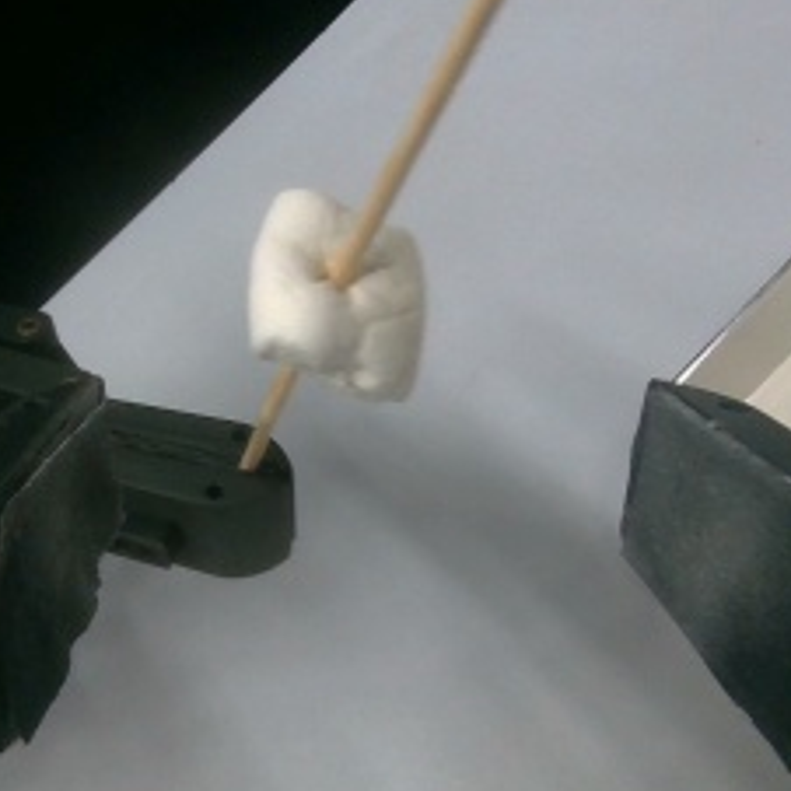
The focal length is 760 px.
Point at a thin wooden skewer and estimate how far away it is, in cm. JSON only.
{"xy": [341, 271], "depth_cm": 9.8}
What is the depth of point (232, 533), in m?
0.128
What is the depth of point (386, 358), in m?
0.100
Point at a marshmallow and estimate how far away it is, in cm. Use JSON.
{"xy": [341, 334], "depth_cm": 9.7}
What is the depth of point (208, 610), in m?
0.249
